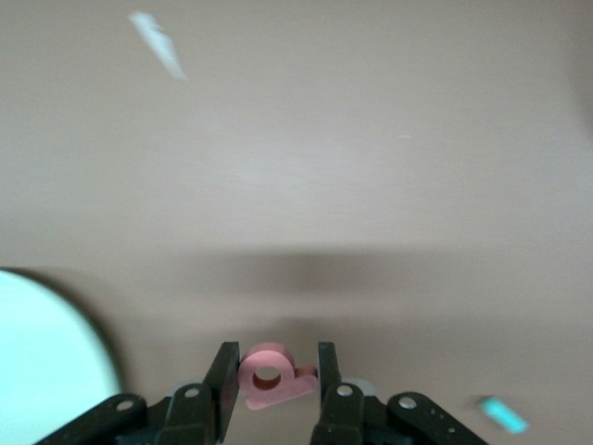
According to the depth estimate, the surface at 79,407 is 248mm from the camera.
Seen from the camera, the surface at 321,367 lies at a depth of 135mm.
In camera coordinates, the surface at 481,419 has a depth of 257mm.
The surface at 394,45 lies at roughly 250mm from the camera.
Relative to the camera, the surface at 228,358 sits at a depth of 144mm.
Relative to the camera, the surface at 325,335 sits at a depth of 255mm.
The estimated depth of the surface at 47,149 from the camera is 253mm.
